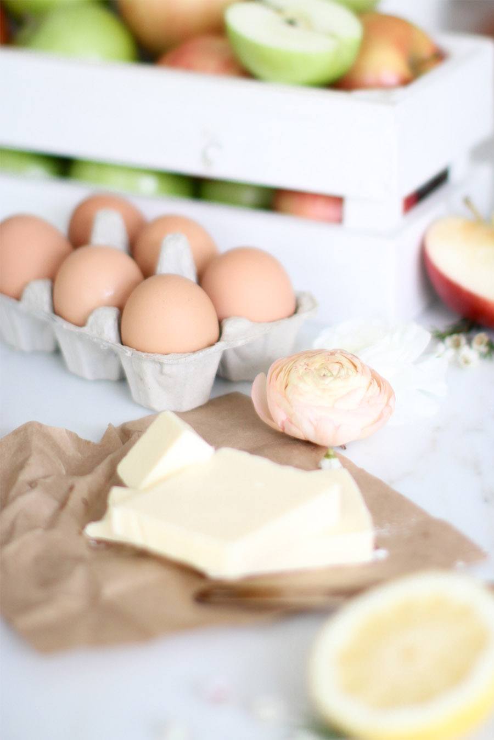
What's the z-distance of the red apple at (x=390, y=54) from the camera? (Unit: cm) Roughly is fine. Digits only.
75

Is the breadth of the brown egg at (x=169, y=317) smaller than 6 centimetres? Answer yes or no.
Yes

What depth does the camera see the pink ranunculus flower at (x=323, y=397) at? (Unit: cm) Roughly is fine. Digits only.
62

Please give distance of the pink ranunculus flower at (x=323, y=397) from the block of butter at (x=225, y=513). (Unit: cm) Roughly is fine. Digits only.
10

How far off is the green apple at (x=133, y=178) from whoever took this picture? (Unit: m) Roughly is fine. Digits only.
0.80

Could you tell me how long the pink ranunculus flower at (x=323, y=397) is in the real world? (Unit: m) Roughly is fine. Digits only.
0.06

